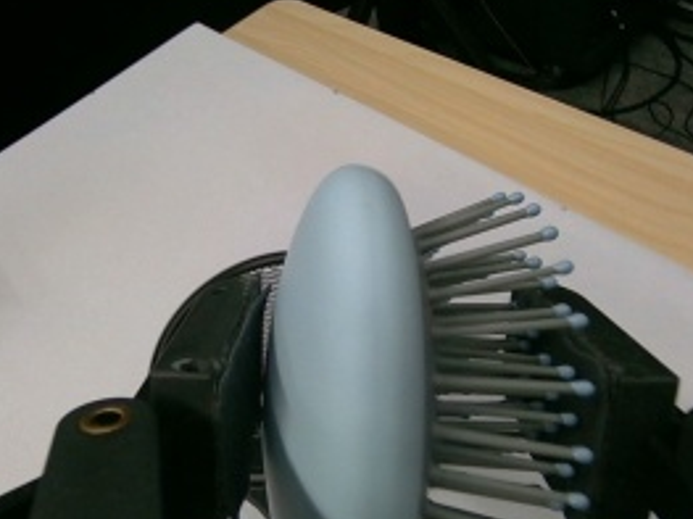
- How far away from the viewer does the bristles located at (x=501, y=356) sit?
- About 92 mm.
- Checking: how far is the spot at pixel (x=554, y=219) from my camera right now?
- About 326 mm.
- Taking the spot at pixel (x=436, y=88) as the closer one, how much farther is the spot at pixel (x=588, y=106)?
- About 886 mm.
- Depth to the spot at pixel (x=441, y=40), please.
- About 1465 mm.
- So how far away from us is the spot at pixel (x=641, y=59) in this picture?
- About 1397 mm.
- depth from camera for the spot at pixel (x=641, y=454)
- About 75 mm.
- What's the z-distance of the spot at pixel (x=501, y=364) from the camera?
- About 88 mm.
